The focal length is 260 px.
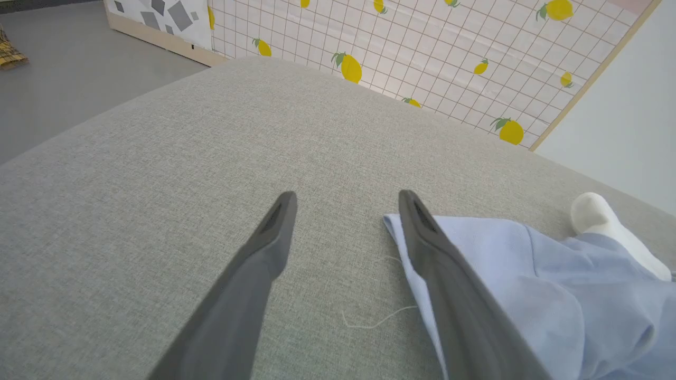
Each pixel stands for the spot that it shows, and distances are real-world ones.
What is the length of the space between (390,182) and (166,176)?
0.20 meters

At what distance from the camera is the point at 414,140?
1.057 feet

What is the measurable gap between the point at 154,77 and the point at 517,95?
126.3 cm

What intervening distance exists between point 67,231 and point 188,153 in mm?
101

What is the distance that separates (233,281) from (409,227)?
2.42 inches

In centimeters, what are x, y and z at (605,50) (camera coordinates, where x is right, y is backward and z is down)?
(72.5, -65.0, -34.6)

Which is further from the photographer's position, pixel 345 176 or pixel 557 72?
pixel 557 72

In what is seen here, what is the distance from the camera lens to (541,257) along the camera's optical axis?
0.653ft

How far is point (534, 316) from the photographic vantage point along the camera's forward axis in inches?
6.02

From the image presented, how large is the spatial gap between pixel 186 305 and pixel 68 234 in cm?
9.7

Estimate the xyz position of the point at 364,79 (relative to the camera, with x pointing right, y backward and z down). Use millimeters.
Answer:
(96, -902, -350)

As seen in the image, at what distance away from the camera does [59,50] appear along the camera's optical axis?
0.93 m

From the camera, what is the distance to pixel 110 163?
20.7 cm

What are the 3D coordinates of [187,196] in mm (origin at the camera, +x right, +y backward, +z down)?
(-115, -197, 13)

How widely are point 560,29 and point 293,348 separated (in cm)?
95.0

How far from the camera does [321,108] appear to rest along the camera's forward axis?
0.33m

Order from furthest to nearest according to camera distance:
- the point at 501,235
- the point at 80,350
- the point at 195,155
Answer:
1. the point at 195,155
2. the point at 501,235
3. the point at 80,350

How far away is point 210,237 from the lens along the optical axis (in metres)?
0.18

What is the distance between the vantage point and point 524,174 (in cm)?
32.8

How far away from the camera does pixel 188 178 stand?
8.25 inches

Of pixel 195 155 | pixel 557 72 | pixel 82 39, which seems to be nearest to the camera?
pixel 195 155

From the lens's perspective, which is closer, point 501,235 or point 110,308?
point 110,308

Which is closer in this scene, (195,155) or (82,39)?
(195,155)
